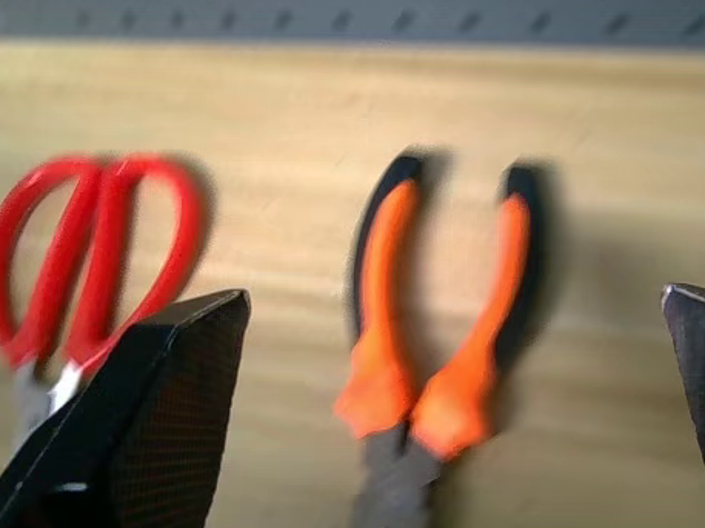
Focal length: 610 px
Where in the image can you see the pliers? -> x=453, y=405
